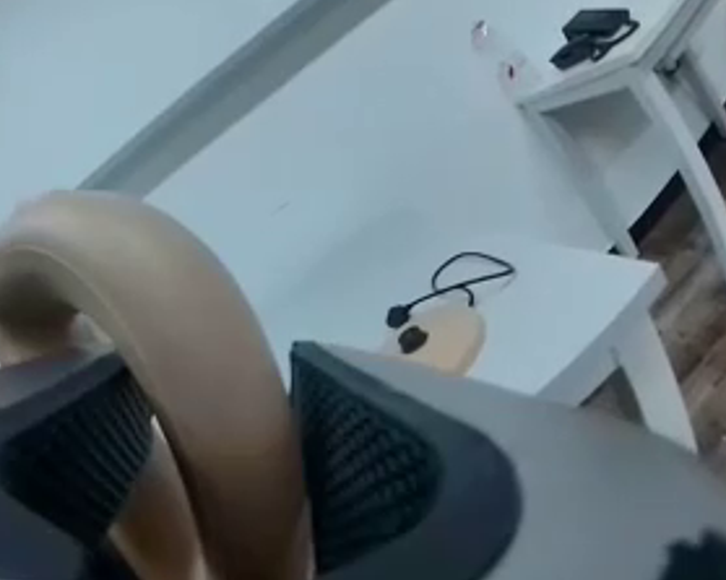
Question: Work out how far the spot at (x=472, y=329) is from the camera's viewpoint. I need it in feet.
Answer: About 1.6 feet

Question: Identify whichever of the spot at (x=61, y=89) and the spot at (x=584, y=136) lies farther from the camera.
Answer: The spot at (x=584, y=136)

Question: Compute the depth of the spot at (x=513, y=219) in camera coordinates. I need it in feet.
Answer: About 4.8 feet

